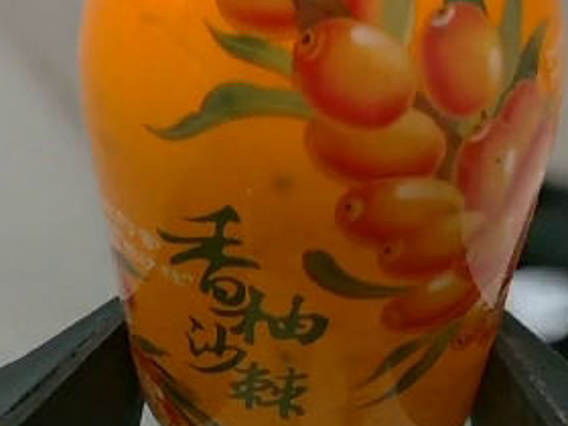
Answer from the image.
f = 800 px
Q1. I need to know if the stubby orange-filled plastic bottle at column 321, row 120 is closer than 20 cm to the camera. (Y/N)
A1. Y.

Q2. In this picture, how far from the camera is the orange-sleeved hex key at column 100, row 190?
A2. I don't see any orange-sleeved hex key in this image.

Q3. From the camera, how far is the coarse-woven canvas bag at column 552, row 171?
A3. I'd need a view that shows the coarse-woven canvas bag, and this one doesn't.

